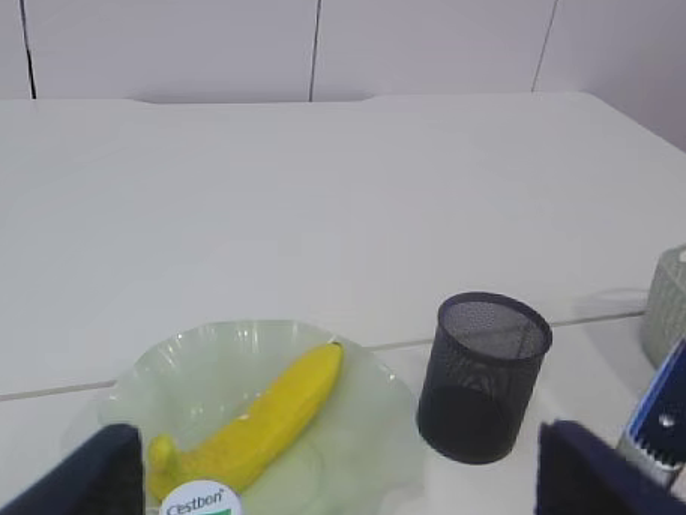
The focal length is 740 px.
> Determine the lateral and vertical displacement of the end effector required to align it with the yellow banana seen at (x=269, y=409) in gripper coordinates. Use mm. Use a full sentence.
The in-plane displacement from the gripper axis to the yellow banana seen at (x=269, y=409) amounts to 46 millimeters left and 202 millimeters down.
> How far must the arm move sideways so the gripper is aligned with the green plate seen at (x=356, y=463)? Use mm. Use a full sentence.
The sideways correction needed to align the end effector with the green plate seen at (x=356, y=463) is 17 millimeters right.
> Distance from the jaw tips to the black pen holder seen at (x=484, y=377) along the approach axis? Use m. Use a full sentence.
The black pen holder seen at (x=484, y=377) lies ahead of the gripper tips, along the gripper axis, by 0.354 meters.
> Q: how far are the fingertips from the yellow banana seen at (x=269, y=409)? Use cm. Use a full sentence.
The separation between the fingertips and the yellow banana seen at (x=269, y=409) measures 41.3 centimeters.
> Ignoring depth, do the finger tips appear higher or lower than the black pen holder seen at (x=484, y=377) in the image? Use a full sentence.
The finger tips are lower in the image.
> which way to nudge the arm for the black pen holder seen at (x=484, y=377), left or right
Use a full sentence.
With respect to the fingers, the black pen holder seen at (x=484, y=377) is located on the right.
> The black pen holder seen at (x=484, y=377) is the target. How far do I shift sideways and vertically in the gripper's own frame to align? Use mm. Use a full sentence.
In gripper coordinates, pointing the fingers straight at the black pen holder seen at (x=484, y=377) calls for a shift of 105 millimeters right and 175 millimeters down.
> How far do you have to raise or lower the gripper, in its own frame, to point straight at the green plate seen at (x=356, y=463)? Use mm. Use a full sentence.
The up/down offset of the green plate seen at (x=356, y=463) from the tool axis, in the gripper frame, is 246 millimeters down.
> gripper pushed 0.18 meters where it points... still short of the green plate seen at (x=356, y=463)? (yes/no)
Yes.
